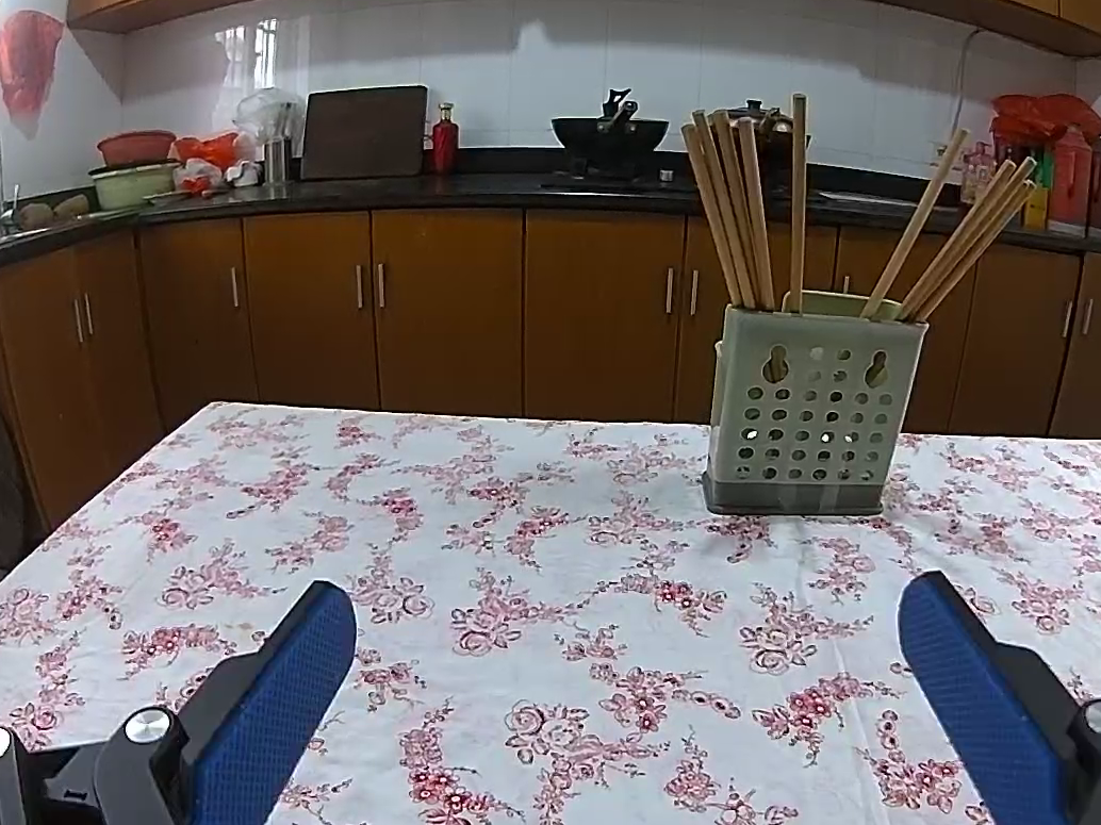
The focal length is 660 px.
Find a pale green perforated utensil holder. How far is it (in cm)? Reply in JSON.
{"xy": [810, 392], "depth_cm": 41.1}
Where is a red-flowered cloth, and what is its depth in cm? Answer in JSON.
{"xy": [627, 791], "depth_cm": 22.8}
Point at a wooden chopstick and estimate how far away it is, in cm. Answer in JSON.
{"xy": [692, 137], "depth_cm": 31.9}
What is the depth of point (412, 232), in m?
1.478
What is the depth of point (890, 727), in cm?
25.8
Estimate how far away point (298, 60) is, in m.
1.805
